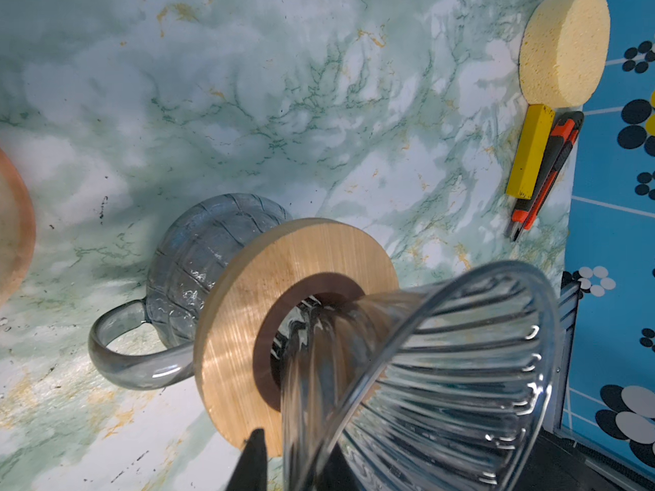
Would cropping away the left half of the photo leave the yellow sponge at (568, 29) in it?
Yes
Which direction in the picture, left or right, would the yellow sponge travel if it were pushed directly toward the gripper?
Left
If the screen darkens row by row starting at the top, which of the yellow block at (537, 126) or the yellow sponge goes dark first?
The yellow sponge
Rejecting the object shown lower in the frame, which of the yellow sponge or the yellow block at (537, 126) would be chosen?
The yellow sponge
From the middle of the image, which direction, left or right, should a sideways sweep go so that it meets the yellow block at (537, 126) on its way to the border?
Right
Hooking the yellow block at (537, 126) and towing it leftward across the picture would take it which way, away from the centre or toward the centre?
Toward the centre
